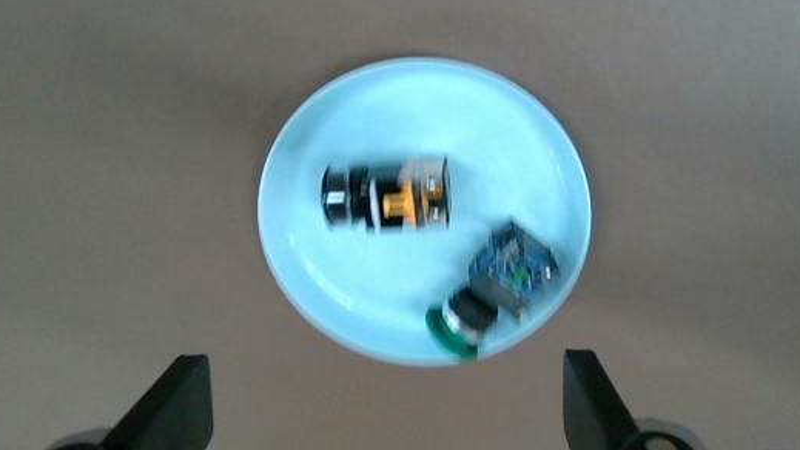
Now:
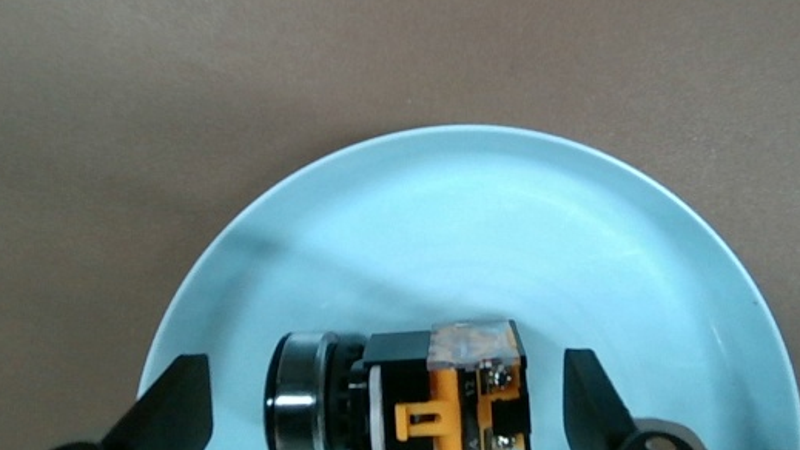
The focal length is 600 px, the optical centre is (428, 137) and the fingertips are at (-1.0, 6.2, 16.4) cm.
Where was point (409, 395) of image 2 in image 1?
[390, 191]
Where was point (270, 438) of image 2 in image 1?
[326, 212]
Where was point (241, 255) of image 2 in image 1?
[304, 123]
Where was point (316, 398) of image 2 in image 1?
[346, 194]
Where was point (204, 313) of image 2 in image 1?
[287, 154]
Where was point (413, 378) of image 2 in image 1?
[391, 185]
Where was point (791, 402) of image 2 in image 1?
[586, 200]
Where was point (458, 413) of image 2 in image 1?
[413, 202]
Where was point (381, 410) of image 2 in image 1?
[376, 200]
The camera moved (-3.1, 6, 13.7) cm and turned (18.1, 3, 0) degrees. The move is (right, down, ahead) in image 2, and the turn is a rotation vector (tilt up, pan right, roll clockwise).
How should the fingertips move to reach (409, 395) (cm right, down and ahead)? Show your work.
Same point in image 1: (390, 191)
Lens distortion: small
With the camera's turn undone = (390, 191) rotated by (-18.1, -3, 0) degrees = (354, 396)
Disparity in x = 354 − 409 = -55 px
Pixels from centre = 354 − 428 = -74 px
Depth = (focal length × move right − pixels from centre × move ahead) ÷ disparity = (600 × (-3.1) − (-74) × 13.7) ÷ (-55) = (-1860 − (-1013.8)) ÷ (-55) = -846.2 ÷ (-55) = 15.4 cm
Right of the camera = (x − centre x) × depth ÷ focal length = (409 − 428) × 15.4 ÷ 600 = -0.5 cm
Down from the camera = (y − centre y) × depth ÷ focal length = (395 − 137) × 15.4 ÷ 600 = 6.6 cm
Offset = (right, down, depth) − fingertips = (-0.5, 6.6, 15.4) − (-1.0, 6.2, 16.4) = (0.5, 0.4, -1.0) cm
Would closing now pinch that exact spot? yes
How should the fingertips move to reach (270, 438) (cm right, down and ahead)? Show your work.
Same point in image 1: (326, 212)
Lens distortion: small, but there's too little parallax to triangulate reliably
Depth by eye ≈ 14.9 cm
Right of the camera = (x − centre x) × depth ÷ focal length = (270 − 428) × 14.9 ÷ 600 = -3.9 cm
Down from the camera = (y − centre y) × depth ÷ focal length = (438 − 137) × 14.9 ÷ 600 = 7.5 cm
Offset = (right, down, depth) − fingertips = (-3.9, 7.5, 14.9) − (-1.0, 6.2, 16.4) = (-2.9, 1.3, -1.5) cm
Would closing now pinch that exact spot? maybe
